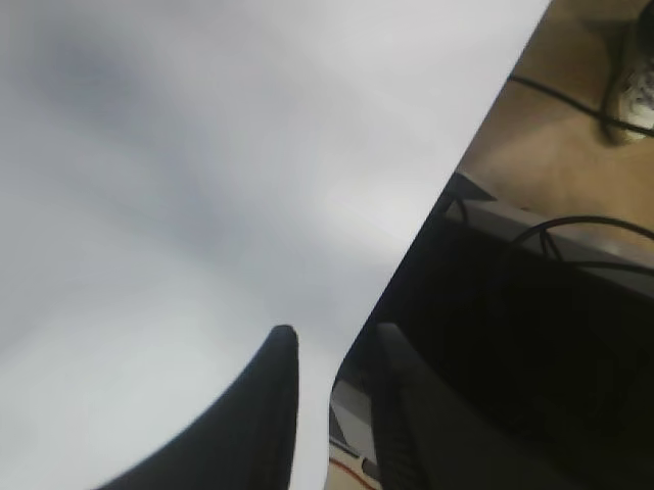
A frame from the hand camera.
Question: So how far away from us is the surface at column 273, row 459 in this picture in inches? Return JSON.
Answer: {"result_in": 3.2}

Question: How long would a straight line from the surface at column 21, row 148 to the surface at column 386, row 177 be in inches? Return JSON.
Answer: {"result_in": 6.3}

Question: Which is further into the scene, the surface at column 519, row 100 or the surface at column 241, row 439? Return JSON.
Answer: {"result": "surface at column 519, row 100"}

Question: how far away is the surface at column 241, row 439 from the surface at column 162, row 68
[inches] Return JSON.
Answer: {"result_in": 7.3}

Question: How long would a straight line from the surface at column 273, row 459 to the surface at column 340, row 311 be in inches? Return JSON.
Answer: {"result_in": 6.5}

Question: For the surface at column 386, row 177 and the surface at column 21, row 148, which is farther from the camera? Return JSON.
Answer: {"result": "surface at column 386, row 177"}

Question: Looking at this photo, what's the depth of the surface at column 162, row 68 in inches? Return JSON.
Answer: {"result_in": 8.6}

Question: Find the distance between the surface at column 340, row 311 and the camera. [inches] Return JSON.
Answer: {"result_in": 9.7}

